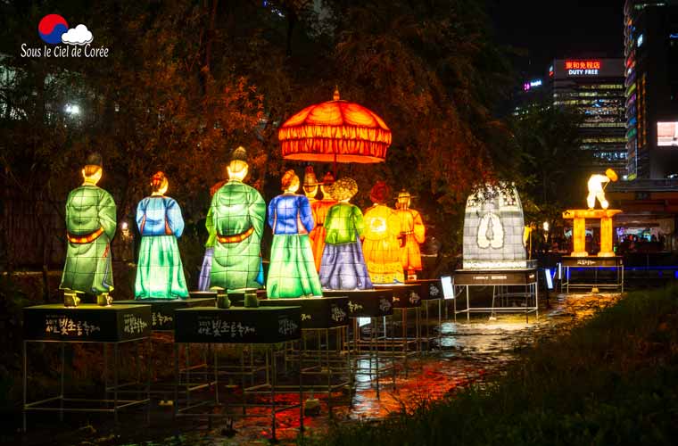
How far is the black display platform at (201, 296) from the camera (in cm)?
1196.1
